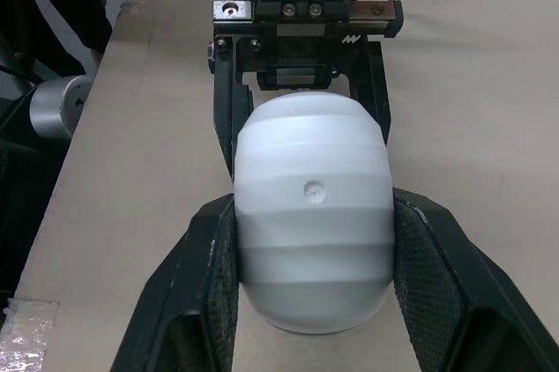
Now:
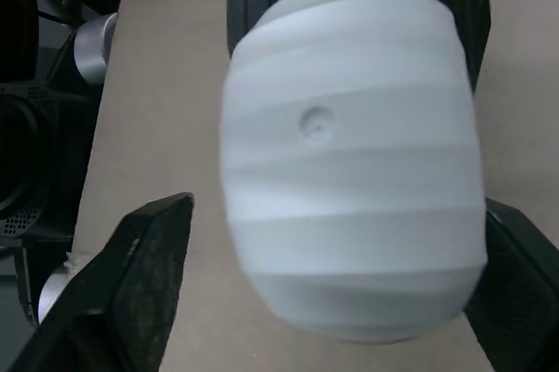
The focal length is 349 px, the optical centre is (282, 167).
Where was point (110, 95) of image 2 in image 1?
[76, 152]
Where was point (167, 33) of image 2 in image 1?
[136, 103]
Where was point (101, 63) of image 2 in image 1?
[58, 120]
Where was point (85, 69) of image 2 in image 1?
[40, 123]
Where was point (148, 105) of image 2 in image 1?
[112, 163]
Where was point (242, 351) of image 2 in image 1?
out of view
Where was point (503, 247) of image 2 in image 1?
on the gripper
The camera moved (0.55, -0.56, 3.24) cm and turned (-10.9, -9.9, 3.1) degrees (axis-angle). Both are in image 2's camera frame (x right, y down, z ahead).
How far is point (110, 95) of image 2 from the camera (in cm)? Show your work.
In image 1: (76, 152)
Lens distortion: small
With the camera's turn undone = (76, 152) rotated by (10.9, 9.9, -3.1) degrees = (145, 97)
Disparity in x = 145 − 110 = 35 px
Pixels from centre = 145 − 282 = -137 px
Depth = (focal length × move right − pixels from centre × move ahead) / disparity = (349 × 0.55 − (-137) × 3.24) / 35 = (191.95 − (-443.88)) / 35 = 635.83 / 35 = 18.2 cm
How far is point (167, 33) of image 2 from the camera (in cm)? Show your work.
In image 1: (136, 103)
Lens distortion: small
With the camera's turn undone = (136, 103) rotated by (10.9, 9.9, -3.1) degrees = (192, 43)
Disparity in x = 192 − 167 = 25 px
Pixels from centre = 192 − 282 = -90 px
Depth = (focal length × move right − pixels from centre × move ahead) / disparity = (349 × 0.55 − (-90) × 3.24) / 25 = (191.95 − (-291.6)) / 25 = 483.55 / 25 = 19.3 cm
